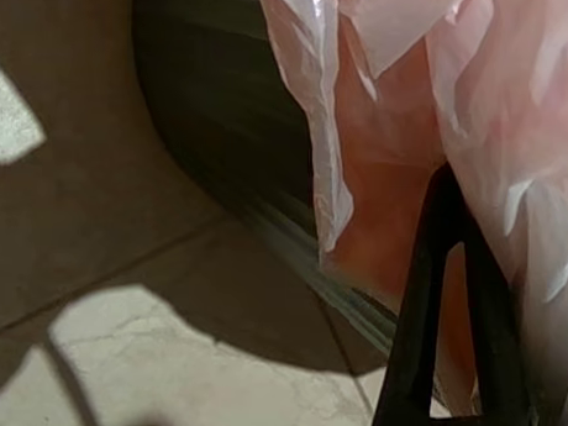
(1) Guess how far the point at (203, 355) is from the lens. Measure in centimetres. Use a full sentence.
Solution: From the lens, the point at (203, 355) is about 41.1cm away.
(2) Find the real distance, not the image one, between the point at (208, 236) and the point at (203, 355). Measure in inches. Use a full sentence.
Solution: In the real scene, the point at (208, 236) and the point at (203, 355) are separated by 2.3in, point to point.
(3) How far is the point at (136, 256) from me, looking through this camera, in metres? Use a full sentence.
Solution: Relative to the camera, the point at (136, 256) sits at a depth of 0.395m.
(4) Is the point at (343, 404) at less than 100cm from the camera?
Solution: yes
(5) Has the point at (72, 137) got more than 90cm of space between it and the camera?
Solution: no
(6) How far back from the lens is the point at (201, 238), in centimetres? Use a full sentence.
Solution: In this image, the depth of the point at (201, 238) is roughly 40.4cm.
